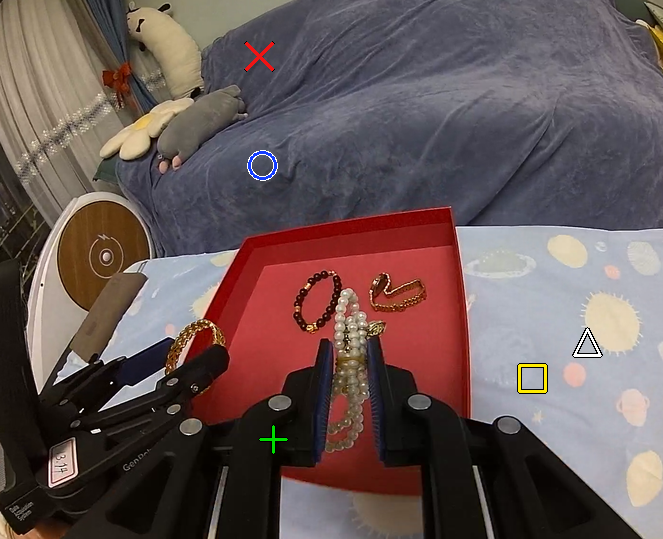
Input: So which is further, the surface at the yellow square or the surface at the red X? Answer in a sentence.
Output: The surface at the red X is further.
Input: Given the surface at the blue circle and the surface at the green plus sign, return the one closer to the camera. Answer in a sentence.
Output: The surface at the green plus sign is closer to the camera.
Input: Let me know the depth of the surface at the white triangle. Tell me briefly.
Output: 16.7cm.
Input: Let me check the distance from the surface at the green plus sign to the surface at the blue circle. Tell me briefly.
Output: Around 84.1cm.
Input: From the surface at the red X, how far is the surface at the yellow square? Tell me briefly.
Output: roughly 151.5cm
